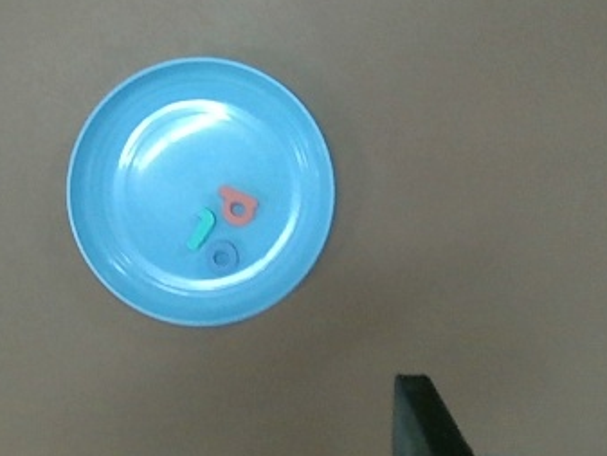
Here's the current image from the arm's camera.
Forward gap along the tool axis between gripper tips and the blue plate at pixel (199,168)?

I'd say 372 mm.

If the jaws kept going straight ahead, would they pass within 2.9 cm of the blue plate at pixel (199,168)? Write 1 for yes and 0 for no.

1

